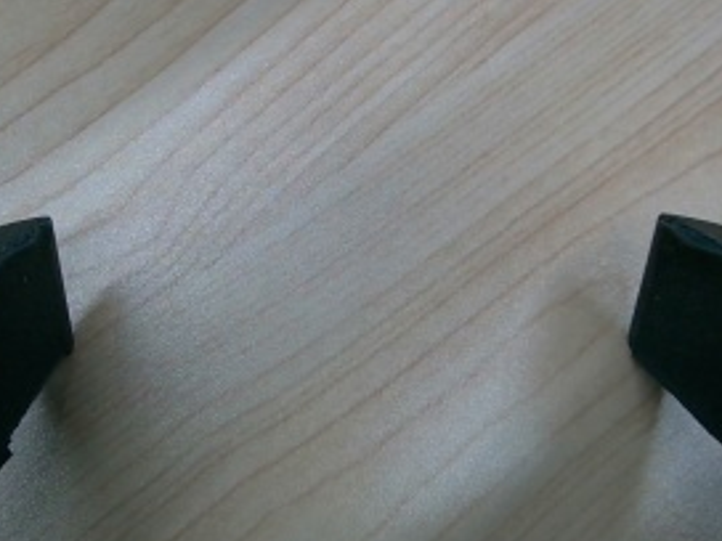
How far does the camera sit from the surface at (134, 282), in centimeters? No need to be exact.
Somewhere near 10 centimeters.
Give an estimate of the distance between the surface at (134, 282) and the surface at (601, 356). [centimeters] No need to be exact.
Just about 8 centimeters.
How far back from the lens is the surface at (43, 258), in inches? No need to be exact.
Looks like 3 inches.
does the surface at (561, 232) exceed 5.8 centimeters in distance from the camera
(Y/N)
Y.
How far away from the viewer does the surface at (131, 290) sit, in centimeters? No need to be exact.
The camera is 10 centimeters from the surface at (131, 290).
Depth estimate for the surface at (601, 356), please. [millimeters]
Depth: 100 millimeters.
